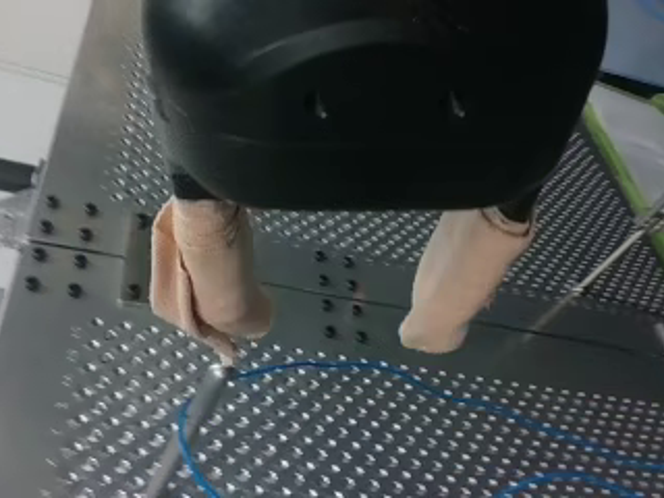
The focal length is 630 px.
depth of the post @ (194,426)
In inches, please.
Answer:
12
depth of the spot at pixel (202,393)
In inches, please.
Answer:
12
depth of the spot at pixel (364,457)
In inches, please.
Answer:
19
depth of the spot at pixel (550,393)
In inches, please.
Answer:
24
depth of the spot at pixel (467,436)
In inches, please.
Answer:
21
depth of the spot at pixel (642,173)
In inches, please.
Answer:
42
